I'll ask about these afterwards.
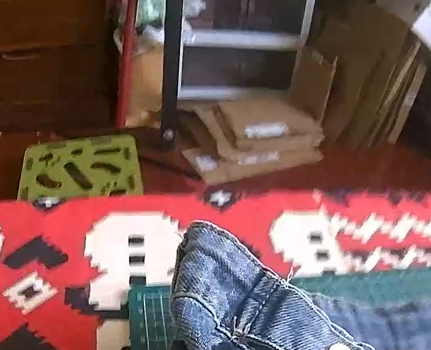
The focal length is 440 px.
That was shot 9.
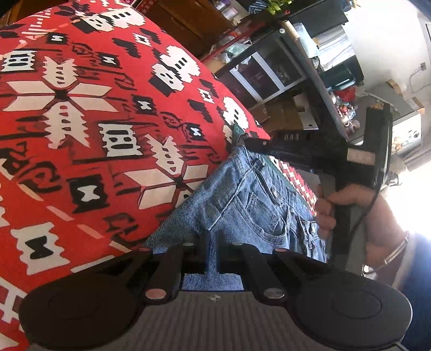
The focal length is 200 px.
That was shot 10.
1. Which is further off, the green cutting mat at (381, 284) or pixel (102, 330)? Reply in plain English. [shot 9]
In terms of distance to the camera, between the green cutting mat at (381, 284) and pixel (102, 330) the larger belongs to the green cutting mat at (381, 284).
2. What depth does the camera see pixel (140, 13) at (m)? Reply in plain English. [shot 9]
The camera is separated from pixel (140, 13) by 1.15 m.
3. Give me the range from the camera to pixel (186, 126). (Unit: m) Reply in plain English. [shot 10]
The depth at pixel (186, 126) is 0.22 m.
